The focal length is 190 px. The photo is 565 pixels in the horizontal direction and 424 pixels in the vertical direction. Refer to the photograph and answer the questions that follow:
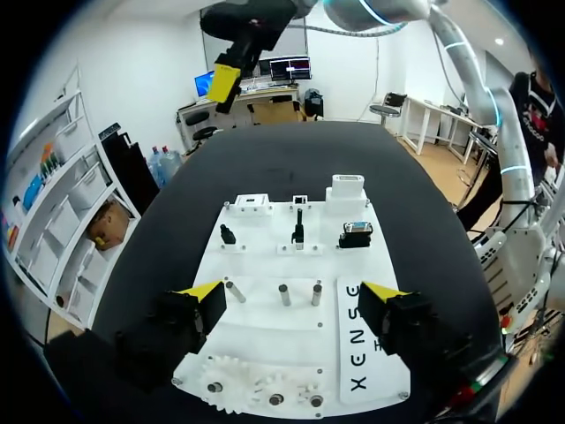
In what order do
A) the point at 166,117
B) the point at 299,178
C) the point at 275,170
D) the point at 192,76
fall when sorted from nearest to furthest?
the point at 299,178
the point at 275,170
the point at 166,117
the point at 192,76

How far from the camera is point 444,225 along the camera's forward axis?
0.805ft

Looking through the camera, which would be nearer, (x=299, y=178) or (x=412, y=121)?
(x=299, y=178)

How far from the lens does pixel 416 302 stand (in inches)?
2.43

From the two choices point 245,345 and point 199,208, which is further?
point 199,208

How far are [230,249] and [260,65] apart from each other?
10.291 feet

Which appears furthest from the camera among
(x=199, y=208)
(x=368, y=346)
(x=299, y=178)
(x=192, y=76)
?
(x=192, y=76)

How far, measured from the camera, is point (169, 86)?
5.454ft

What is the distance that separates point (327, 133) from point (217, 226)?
18.31 inches

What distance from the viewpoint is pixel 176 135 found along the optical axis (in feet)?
6.90

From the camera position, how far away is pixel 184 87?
6.418 feet

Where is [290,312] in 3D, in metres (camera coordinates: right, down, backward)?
(0.000, 0.101, -0.177)

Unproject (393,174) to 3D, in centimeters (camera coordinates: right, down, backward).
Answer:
(22.7, -9.2, -36.3)

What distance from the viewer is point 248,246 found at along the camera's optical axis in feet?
0.81

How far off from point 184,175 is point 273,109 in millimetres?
1301

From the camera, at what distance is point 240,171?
412mm

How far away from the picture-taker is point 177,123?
2084mm

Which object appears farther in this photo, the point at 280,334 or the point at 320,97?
the point at 320,97

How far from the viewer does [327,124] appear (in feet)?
2.12

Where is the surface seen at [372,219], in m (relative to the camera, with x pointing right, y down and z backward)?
(0.124, 0.005, -0.267)

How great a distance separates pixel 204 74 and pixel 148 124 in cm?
129.4

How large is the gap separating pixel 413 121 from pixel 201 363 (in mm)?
3211

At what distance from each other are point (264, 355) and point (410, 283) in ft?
0.62
